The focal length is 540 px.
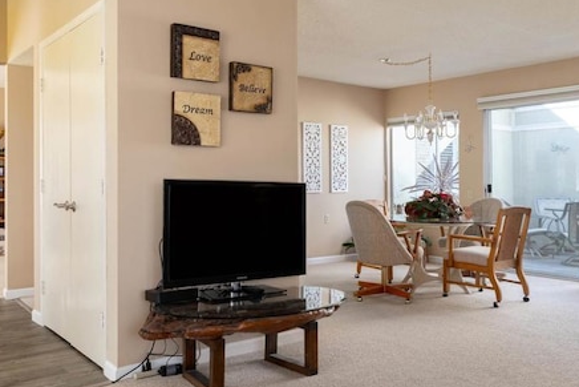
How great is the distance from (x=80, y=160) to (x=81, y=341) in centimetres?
116

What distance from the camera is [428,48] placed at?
5.91 meters

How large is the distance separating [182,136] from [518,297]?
12.7 ft

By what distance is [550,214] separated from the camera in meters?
6.81

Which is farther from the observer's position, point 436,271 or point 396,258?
point 436,271

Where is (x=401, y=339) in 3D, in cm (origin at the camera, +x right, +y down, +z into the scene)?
(79, 103, 381)

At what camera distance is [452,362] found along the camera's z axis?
333 cm

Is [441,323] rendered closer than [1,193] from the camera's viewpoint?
Yes

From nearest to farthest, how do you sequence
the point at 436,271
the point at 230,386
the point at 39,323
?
the point at 230,386, the point at 39,323, the point at 436,271

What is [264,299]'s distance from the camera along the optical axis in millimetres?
2965

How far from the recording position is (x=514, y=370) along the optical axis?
126 inches

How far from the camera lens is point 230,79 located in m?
3.34

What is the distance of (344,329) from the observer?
4.07 meters

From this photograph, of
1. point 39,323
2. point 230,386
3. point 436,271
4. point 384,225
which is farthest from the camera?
point 436,271

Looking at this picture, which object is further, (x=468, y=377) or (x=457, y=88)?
(x=457, y=88)

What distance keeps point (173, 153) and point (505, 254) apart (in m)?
3.51

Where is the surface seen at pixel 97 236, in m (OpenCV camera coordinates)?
(-1.13, 0.25, 3.10)

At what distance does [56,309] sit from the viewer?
376cm

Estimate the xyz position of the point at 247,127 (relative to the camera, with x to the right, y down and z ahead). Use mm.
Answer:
(-268, -417, 3433)

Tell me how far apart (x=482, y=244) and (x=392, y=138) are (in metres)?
2.72

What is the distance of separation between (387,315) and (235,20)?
2.64 meters

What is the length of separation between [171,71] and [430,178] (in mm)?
5659

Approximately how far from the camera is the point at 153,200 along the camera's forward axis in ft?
9.85
